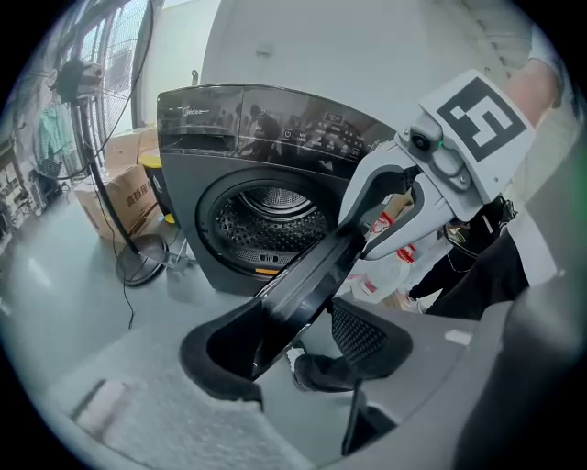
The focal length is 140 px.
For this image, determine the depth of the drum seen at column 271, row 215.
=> Maybe 498 mm.
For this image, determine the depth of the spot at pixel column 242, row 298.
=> Maybe 691 mm.
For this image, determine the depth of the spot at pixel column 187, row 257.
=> Maybe 693 mm.
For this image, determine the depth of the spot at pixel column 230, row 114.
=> Maybe 179 mm.
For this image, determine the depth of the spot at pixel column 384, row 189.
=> Maybe 152 mm.
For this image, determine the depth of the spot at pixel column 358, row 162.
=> Maybe 246 mm.
